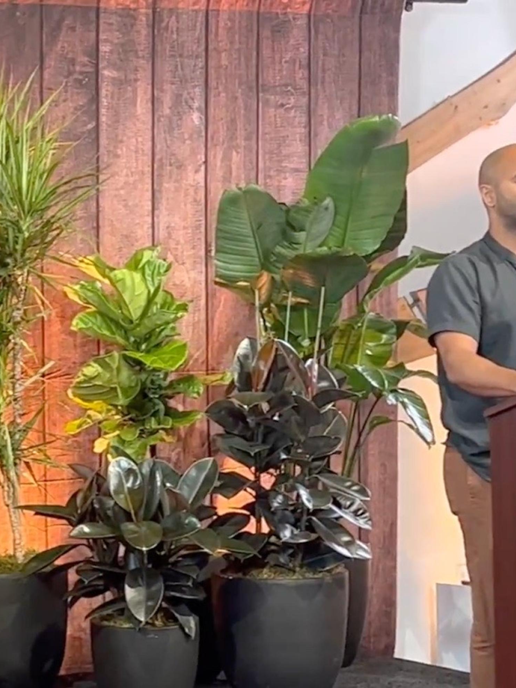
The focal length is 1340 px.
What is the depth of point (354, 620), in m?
4.12
